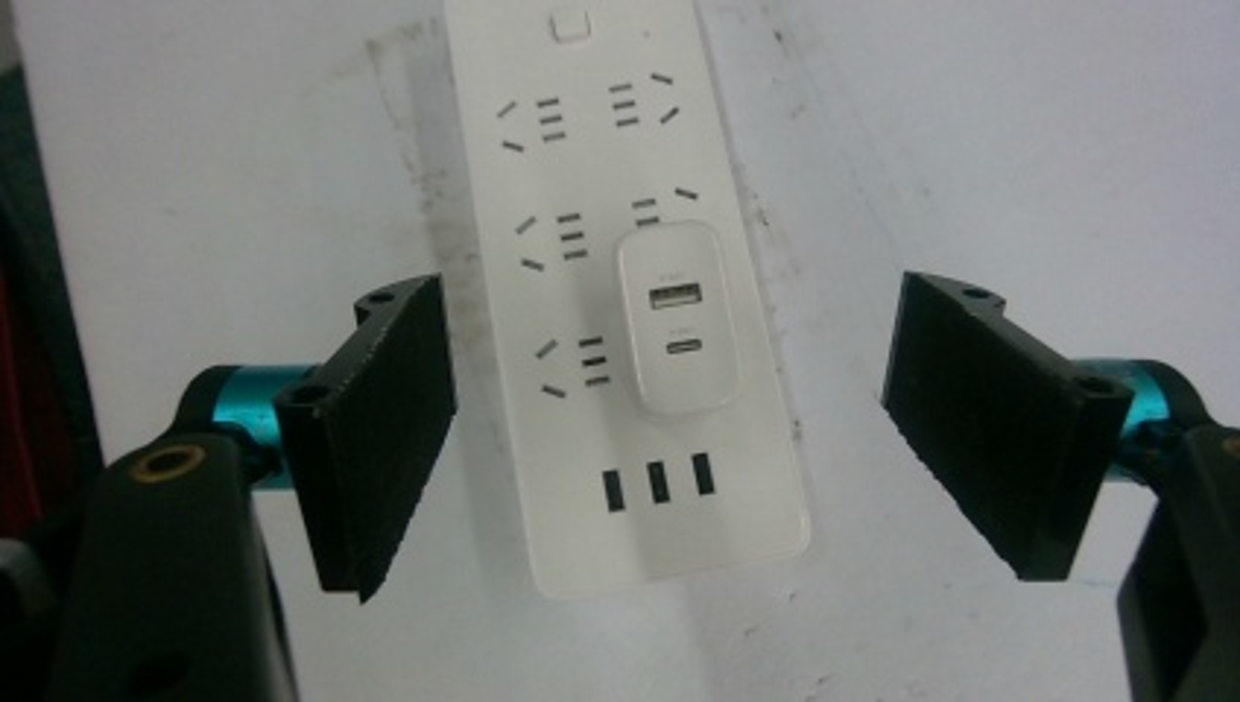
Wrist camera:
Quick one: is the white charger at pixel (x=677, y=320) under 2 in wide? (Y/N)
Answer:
Y
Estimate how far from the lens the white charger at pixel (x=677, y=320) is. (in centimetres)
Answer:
It's about 15.4 cm away.
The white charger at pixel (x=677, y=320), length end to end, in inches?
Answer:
I'd guess 1.8 in.
